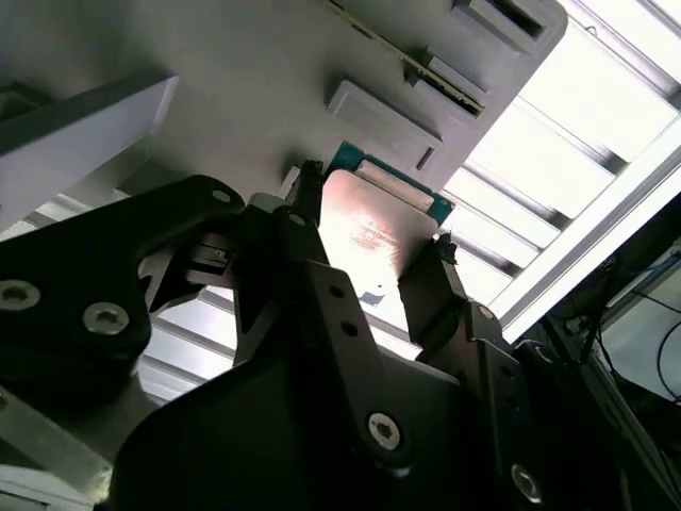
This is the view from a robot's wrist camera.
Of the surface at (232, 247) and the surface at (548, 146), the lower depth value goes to the surface at (232, 247).
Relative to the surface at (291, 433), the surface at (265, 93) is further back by five inches.
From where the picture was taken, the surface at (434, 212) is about six inches away.
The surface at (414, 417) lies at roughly three inches from the camera.
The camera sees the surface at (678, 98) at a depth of eight inches.
